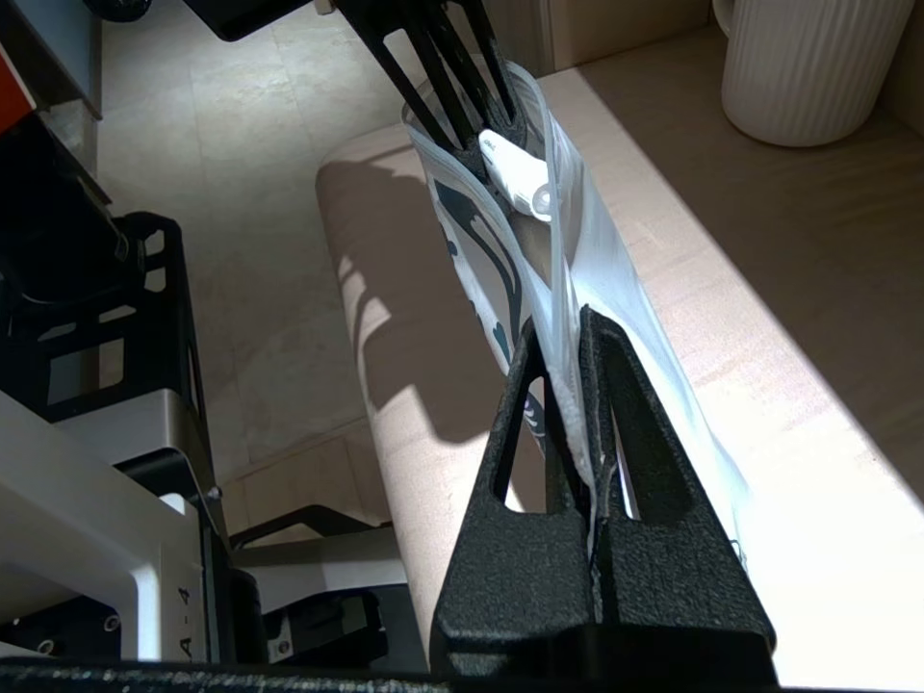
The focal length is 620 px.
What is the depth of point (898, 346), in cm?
29.0
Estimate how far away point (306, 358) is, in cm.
135.0
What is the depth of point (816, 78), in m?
0.336
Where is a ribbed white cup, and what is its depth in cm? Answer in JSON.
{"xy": [809, 67], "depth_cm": 33.3}
